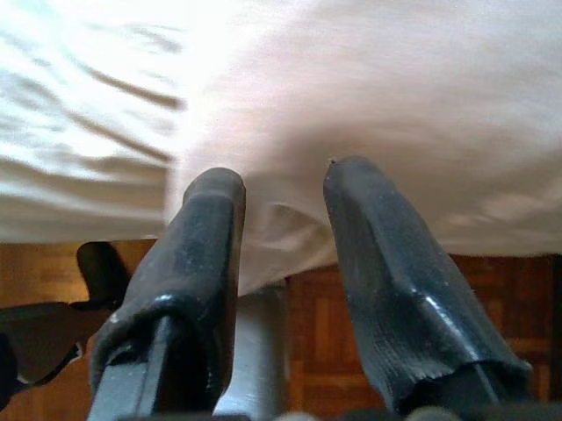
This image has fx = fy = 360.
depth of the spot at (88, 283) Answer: 68.9 cm
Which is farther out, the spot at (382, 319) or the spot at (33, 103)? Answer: the spot at (33, 103)
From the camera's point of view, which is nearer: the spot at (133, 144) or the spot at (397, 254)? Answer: the spot at (397, 254)
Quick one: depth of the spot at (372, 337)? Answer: 6.6 cm
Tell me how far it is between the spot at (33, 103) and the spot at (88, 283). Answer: 55.1 cm
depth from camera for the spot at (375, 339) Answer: 6.5 cm
